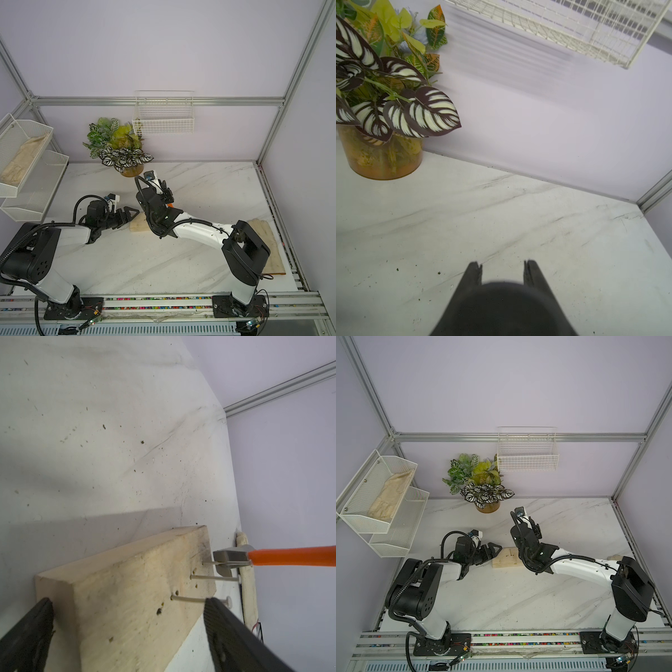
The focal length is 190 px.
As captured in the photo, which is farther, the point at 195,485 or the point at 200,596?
the point at 195,485

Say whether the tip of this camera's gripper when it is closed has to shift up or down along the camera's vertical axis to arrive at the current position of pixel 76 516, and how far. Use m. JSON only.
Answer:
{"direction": "up", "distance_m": 0.041}

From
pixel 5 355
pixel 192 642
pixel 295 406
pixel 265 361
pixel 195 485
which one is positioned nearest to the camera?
pixel 5 355

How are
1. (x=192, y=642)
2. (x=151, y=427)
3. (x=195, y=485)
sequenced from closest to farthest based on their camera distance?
(x=151, y=427) → (x=192, y=642) → (x=195, y=485)

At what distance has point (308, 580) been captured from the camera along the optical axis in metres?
0.69

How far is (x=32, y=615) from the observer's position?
71mm

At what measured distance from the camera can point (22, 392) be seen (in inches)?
4.06

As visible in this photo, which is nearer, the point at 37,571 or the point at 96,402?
the point at 37,571

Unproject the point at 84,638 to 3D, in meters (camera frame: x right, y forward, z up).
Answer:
(-0.038, 0.081, -0.057)

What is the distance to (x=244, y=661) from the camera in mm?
72

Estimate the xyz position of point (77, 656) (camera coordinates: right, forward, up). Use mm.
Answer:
(-40, 79, -64)

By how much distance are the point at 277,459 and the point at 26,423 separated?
0.78 metres

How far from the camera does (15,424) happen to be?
98 mm

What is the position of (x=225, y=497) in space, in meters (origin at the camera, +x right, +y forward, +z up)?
(0.153, 0.567, 0.018)

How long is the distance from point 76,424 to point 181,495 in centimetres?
19.3

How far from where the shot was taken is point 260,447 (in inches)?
29.64

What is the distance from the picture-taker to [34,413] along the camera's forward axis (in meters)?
0.11

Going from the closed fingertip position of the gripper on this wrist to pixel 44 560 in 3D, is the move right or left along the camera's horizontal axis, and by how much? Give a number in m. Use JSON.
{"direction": "left", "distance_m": 0.058}

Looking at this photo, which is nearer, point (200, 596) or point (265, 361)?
point (200, 596)

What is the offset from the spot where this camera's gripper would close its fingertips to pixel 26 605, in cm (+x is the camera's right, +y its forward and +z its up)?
(-6.1, 0.0, -0.4)

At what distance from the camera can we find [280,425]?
726mm

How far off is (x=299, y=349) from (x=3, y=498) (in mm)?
742

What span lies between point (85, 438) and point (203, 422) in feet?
1.23

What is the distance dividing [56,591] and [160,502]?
0.17 m

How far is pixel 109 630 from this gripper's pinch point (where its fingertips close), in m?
0.02

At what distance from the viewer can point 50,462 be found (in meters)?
0.12

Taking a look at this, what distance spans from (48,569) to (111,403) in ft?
0.50
